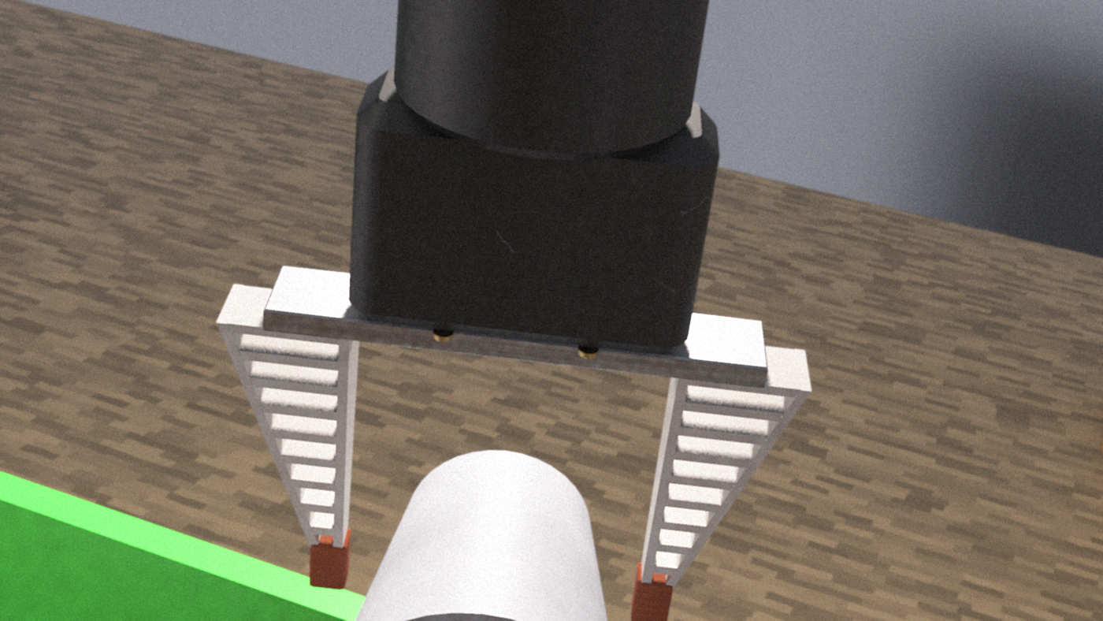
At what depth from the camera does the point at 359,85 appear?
5136 mm

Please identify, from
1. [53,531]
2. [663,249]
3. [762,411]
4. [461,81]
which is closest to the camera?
[461,81]

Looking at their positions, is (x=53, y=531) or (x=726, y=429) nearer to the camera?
(x=726, y=429)

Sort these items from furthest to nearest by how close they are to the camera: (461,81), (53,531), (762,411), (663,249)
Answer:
1. (53,531)
2. (762,411)
3. (663,249)
4. (461,81)

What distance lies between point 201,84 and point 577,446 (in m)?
2.348

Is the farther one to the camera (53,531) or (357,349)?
(53,531)

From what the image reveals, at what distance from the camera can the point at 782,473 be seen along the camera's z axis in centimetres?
313.5

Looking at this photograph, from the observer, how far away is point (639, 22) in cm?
31.3

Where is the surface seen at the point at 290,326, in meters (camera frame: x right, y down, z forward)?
(-0.061, 0.004, 0.373)

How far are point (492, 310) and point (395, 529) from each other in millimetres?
2464

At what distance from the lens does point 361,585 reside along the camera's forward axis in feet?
8.588

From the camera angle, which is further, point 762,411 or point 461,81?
point 762,411

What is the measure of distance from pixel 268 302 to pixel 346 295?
0.061 feet

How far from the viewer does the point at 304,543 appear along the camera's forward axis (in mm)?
2709

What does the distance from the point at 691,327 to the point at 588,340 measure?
3.2 cm

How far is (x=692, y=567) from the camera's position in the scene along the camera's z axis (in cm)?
278.8

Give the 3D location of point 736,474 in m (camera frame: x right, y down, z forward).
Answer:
(0.046, 0.041, 0.396)

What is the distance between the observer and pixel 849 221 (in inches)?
177.85

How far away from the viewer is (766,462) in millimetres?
3165

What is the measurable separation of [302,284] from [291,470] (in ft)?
0.169

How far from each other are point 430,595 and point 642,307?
0.089m

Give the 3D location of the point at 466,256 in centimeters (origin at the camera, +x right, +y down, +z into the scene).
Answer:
(-1.9, -1.2, 35.6)

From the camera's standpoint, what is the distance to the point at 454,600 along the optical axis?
380 mm
